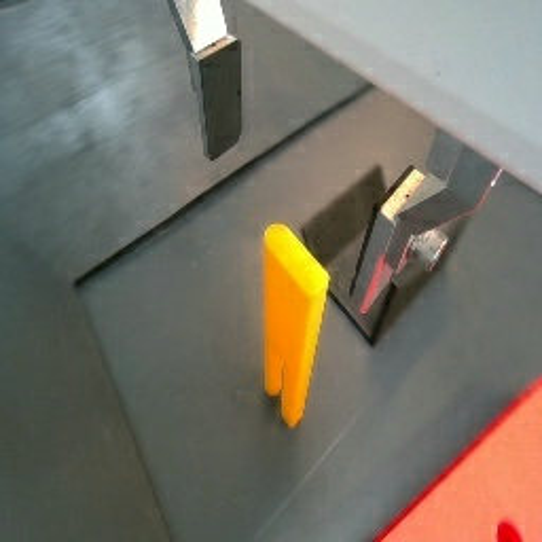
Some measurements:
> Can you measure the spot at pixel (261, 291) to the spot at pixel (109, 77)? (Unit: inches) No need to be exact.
Somewhere around 9 inches.
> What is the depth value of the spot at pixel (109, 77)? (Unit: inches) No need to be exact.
Estimated at 14 inches.
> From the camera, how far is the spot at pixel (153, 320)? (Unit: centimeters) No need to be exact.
The depth is 33 centimeters.
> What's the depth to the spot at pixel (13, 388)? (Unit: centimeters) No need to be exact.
Approximately 23 centimeters.
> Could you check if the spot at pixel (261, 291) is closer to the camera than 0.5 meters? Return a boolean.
true
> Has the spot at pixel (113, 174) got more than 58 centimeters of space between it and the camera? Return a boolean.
false
